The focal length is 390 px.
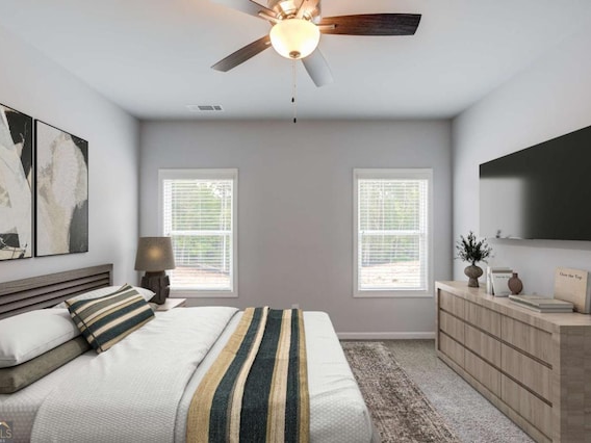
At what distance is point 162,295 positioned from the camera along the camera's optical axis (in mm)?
3966

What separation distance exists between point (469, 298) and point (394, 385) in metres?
0.99

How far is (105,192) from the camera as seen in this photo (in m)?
3.96

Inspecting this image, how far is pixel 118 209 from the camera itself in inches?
167

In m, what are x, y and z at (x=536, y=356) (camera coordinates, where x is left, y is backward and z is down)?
(-1.57, -2.61, 0.88)

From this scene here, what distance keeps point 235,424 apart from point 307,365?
1.94ft

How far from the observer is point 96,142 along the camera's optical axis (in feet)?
12.4

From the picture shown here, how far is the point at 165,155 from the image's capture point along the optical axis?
4.85 meters

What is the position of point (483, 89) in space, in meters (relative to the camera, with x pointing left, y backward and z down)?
(-1.85, -3.93, -1.30)

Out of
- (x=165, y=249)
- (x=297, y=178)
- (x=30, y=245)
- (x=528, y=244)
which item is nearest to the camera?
(x=30, y=245)

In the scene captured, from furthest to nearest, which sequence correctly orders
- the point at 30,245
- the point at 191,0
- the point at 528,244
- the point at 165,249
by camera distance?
the point at 165,249 > the point at 528,244 > the point at 30,245 > the point at 191,0

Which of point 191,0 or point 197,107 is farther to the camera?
point 197,107

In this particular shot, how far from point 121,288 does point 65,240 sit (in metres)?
0.73

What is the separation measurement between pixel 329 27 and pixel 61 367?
228 centimetres

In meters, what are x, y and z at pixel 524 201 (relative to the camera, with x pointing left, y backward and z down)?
(-1.87, -3.26, -0.17)

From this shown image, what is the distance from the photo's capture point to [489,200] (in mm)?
3806

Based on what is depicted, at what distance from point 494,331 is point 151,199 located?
3.97 meters

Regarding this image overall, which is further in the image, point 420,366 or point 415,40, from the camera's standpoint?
point 420,366

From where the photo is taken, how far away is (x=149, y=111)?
4.48 metres

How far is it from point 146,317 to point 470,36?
10.1ft

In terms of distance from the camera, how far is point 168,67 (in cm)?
326

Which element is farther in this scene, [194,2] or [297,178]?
[297,178]

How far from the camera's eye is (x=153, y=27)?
104 inches
